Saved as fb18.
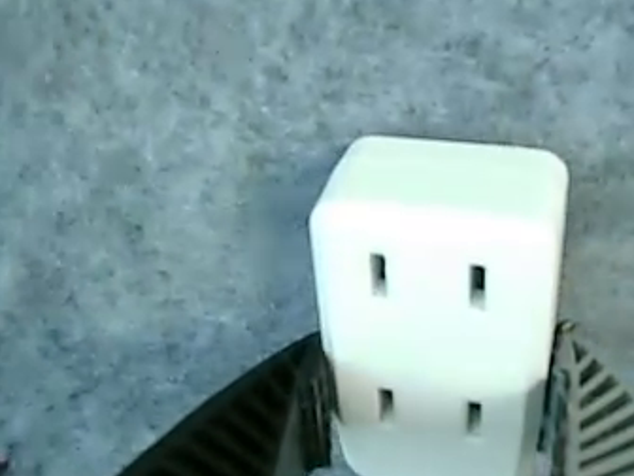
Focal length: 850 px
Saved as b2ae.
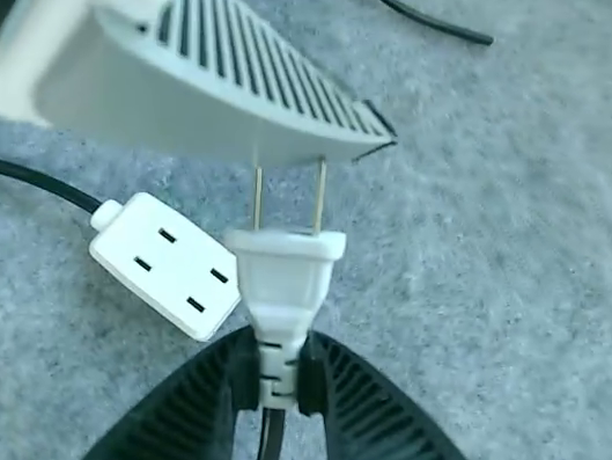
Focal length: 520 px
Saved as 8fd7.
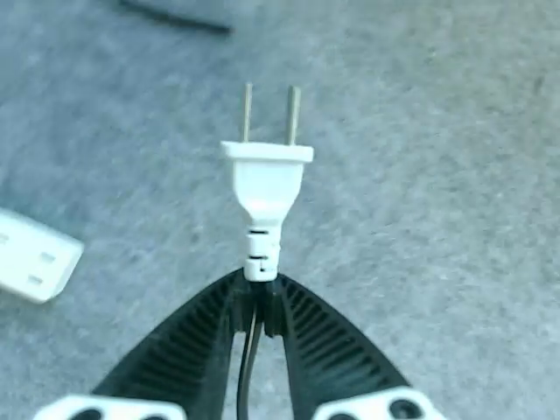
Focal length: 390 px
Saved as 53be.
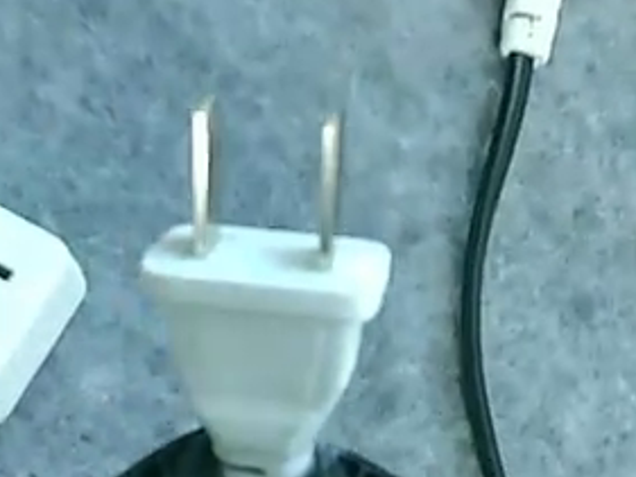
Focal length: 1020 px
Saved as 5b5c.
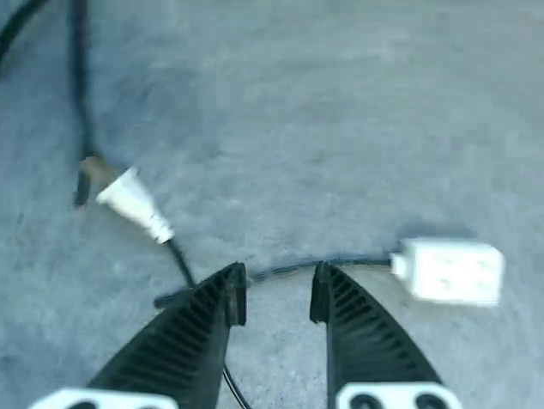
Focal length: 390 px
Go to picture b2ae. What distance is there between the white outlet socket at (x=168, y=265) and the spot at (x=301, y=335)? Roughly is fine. 7 cm.
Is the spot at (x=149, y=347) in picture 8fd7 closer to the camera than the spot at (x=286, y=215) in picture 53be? Yes.
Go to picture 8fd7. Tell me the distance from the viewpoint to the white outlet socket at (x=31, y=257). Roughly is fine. 19 cm.
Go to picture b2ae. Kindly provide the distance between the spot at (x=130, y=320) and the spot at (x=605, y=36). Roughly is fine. 23 cm.
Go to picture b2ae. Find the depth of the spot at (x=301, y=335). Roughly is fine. 12 cm.
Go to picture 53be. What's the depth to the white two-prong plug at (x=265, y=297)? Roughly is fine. 10 cm.
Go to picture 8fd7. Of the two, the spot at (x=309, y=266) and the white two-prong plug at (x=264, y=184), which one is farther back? The spot at (x=309, y=266).
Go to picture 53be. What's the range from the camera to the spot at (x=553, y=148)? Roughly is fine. 19 cm.
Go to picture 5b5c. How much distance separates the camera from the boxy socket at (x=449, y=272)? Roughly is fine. 21 cm.
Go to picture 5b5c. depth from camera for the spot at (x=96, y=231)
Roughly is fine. 21 cm.
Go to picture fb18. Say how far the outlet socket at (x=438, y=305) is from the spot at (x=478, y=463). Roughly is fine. 3 cm.
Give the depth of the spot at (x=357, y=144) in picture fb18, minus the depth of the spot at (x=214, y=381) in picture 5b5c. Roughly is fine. 3 cm.
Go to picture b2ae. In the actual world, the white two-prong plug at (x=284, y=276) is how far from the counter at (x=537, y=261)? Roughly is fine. 13 cm.
